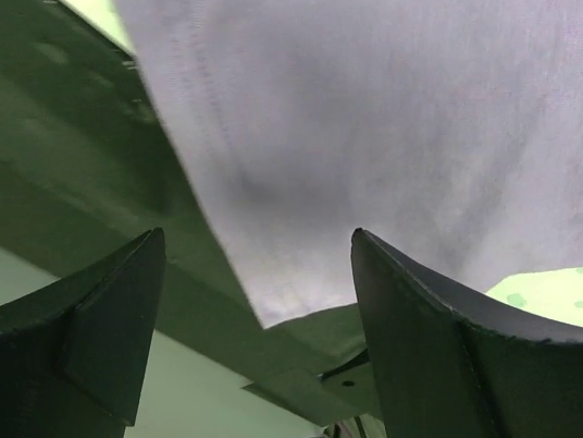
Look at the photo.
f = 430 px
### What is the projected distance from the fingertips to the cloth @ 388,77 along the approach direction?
0.021 meters or so.

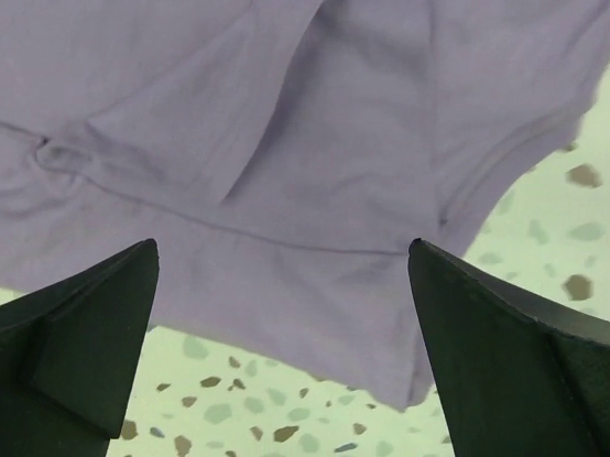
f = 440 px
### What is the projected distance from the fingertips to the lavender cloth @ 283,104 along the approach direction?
0.101 meters or so.

